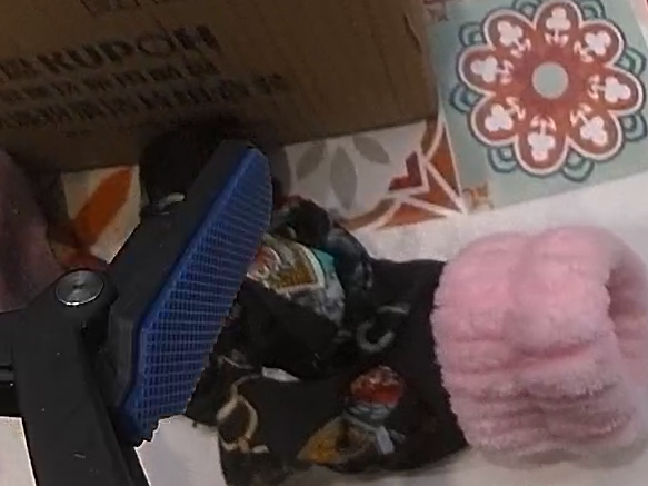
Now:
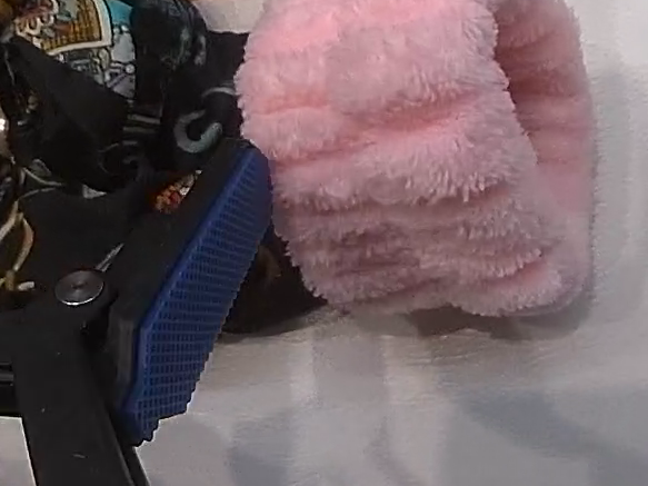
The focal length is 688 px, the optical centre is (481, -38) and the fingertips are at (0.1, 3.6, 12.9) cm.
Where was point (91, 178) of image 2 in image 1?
[300, 371]
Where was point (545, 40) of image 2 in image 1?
[627, 282]
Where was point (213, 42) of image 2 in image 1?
[376, 269]
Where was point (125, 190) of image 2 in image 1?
[330, 379]
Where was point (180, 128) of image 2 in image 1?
[361, 334]
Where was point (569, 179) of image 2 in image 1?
[638, 365]
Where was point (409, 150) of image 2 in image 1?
[559, 369]
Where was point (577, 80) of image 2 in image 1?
[645, 304]
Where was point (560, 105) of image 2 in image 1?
[634, 320]
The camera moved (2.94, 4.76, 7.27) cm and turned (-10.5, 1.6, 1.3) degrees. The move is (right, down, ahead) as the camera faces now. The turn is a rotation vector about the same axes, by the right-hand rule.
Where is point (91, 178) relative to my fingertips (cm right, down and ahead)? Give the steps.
In image 1: (300, 371)
Lens distortion: too large to triangulate
Depth ≈ 13.8 cm
Right of the camera ≈ -9.2 cm
Down from the camera ≈ 5.1 cm
From the fingertips = (right, down, depth) - fingertips = (-9.2, 5.1, 13.8) - (0.1, 3.6, 12.9) = (-9.3, 1.5, 0.9) cm
Would the fingertips close on that exact spot? no
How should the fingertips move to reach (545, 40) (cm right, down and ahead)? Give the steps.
In image 1: (627, 282)
Lens distortion: too large to triangulate
Depth ≈ 13.4 cm
Right of the camera = (x - centre x) · depth / focal length = (545 - 481) · 13.4 / 688 = 1.2 cm
Down from the camera = (y - centre y) · depth / focal length = (40 - (-38)) · 13.4 / 688 = 1.5 cm
From the fingertips = (right, down, depth) - fingertips = (1.2, 1.5, 13.4) - (0.1, 3.6, 12.9) = (1.1, -2.1, 0.5) cm
Would the fingertips close on that exact spot? no
